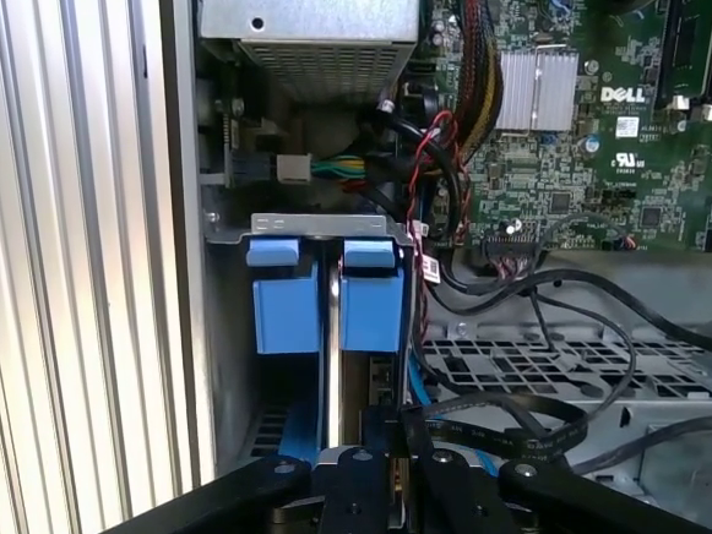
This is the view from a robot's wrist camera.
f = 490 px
The z-distance from the camera to the perforated cage at (549, 359) is 0.283m.
Going straight from the perforated cage at (549, 359) to the spot at (199, 99) covers 0.234m.
Looking at the spot at (711, 303) and the spot at (250, 151), what sits nearer the lens is the spot at (250, 151).
